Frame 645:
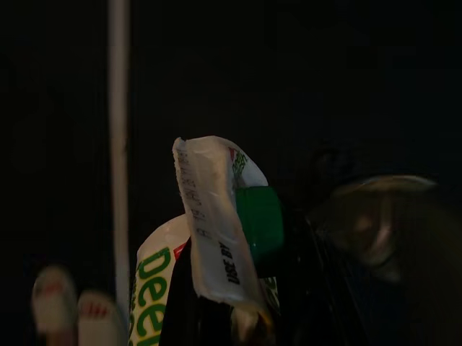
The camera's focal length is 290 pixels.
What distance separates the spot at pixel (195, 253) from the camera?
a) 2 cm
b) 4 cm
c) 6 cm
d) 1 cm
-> c
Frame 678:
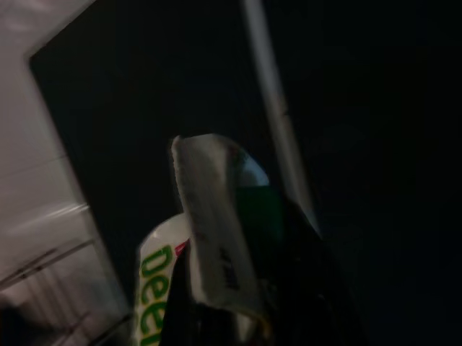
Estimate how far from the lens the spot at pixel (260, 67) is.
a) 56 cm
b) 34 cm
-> a
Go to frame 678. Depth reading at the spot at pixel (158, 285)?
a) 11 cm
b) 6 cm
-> a
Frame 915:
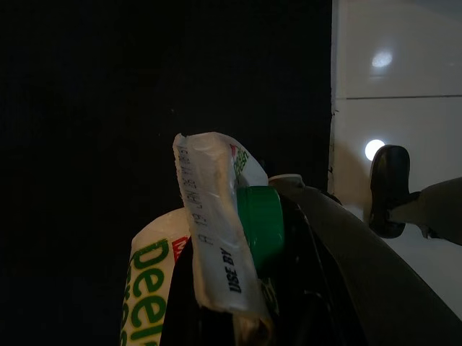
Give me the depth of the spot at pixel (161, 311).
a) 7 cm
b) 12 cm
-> b
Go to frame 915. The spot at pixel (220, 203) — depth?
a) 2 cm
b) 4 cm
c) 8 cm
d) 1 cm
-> c
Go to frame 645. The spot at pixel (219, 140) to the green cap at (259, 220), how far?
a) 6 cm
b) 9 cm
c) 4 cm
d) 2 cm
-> c
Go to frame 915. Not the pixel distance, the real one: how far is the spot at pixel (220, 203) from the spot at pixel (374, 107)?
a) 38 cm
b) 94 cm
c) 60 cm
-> c
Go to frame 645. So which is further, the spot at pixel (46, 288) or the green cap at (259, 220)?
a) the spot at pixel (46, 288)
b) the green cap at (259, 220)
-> a
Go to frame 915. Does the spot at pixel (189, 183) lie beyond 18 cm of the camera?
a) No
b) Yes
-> a
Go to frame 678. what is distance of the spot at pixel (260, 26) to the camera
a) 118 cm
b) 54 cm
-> b
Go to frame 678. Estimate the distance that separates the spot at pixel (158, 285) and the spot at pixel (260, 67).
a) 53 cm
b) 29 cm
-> a
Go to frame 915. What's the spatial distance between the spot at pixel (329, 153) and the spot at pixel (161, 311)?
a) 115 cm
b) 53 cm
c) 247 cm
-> b
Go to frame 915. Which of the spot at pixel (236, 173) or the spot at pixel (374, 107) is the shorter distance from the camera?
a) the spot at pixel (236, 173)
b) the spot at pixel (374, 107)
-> a
